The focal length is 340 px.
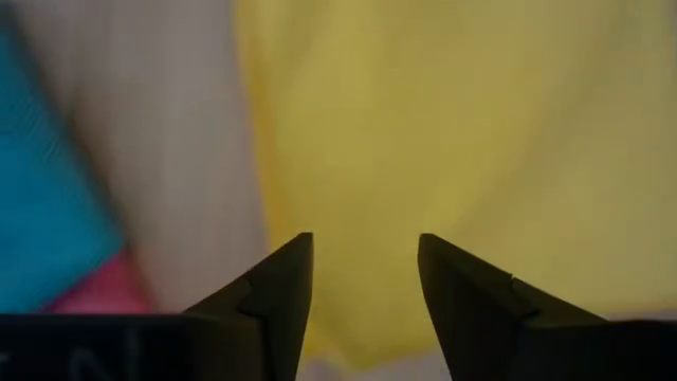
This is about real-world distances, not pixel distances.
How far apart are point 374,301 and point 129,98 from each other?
151 millimetres

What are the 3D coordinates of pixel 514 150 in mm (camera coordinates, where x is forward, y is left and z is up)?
(159, -81, 20)

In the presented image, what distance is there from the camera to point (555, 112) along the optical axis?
0.521ft

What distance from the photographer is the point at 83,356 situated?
1.37 inches

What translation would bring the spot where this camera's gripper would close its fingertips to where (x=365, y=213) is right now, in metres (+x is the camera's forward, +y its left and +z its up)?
(0.050, -0.001, 0.010)

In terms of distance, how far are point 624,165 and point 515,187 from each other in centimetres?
5.2

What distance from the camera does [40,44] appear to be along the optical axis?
164mm

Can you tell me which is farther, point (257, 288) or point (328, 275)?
point (328, 275)

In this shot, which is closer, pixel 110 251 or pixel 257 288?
pixel 257 288

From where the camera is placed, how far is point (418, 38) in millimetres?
160

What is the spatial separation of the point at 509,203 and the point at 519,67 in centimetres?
6.4

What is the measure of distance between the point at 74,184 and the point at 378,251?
0.442 feet

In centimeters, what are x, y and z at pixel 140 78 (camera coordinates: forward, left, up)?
(16.3, 9.7, 5.5)

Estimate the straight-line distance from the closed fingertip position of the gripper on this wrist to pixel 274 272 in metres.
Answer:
0.04

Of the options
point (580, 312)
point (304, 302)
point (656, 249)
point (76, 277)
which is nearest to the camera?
point (580, 312)

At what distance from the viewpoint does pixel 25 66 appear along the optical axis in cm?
15.6

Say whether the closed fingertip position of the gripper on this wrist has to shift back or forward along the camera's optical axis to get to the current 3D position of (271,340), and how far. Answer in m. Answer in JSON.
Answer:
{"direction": "back", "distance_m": 0.049}

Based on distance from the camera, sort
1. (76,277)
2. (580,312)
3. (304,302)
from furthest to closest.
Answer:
(76,277), (304,302), (580,312)

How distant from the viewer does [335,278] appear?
0.16m

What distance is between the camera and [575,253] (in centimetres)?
15.8

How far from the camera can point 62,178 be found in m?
0.14

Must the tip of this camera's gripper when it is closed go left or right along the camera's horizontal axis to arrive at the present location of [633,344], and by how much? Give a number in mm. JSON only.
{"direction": "right", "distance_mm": 24}

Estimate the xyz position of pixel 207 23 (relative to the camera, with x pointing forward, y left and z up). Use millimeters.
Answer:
(163, 64, 81)

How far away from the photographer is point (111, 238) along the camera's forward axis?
14.7 centimetres

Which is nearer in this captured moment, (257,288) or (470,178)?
(257,288)

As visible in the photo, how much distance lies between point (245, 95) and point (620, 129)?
0.579 feet

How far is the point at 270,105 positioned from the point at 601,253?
0.556 feet
